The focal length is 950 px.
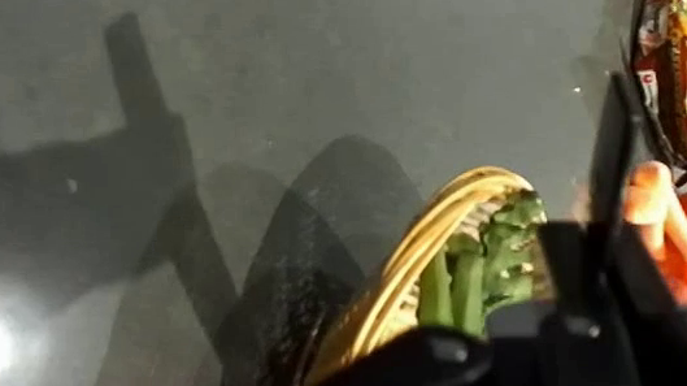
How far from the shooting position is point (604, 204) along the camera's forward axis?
0.514ft

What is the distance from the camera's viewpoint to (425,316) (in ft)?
0.893

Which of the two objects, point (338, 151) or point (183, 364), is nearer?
point (183, 364)

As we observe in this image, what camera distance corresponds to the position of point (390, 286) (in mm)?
268

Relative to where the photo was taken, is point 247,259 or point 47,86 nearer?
point 47,86

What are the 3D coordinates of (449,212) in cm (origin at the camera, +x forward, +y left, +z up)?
(28.5, -3.2, -0.6)

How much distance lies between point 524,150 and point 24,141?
1.052 feet

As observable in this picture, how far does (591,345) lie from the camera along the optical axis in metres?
0.121

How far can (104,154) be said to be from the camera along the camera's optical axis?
0.886 ft

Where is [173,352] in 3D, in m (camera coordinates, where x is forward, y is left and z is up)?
(0.283, 0.049, -0.047)

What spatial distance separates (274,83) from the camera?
337mm

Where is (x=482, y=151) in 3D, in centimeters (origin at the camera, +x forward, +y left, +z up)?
(47.0, -6.9, 2.1)

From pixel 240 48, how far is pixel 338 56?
0.059 m

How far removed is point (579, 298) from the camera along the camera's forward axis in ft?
0.448

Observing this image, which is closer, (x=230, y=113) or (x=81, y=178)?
(x=81, y=178)

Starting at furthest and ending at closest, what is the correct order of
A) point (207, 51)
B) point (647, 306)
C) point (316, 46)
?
point (316, 46) > point (207, 51) > point (647, 306)

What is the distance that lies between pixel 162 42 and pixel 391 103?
0.133 m

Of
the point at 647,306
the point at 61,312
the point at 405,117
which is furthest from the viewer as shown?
the point at 405,117

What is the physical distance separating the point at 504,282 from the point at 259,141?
9.7cm

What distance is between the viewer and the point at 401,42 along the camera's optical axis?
41.5 centimetres

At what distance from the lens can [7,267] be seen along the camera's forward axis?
0.790ft

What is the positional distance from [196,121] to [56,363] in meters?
0.088

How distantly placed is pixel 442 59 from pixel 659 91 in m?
0.324
